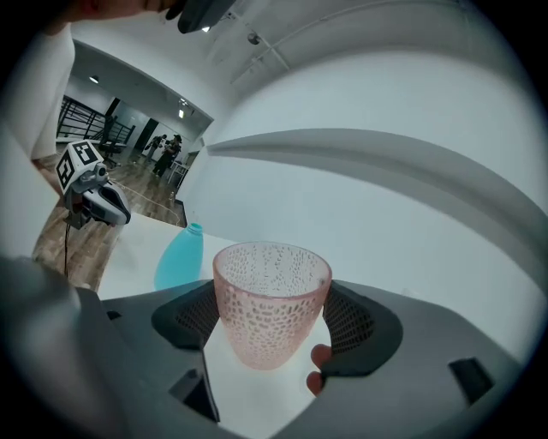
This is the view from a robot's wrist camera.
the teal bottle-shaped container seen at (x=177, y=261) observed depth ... 0.18 m
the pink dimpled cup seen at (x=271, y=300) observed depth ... 0.05 m
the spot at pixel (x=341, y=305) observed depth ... 0.06 m
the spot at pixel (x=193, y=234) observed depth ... 0.20 m
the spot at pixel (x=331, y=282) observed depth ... 0.08 m
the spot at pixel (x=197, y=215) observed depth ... 1.75 m
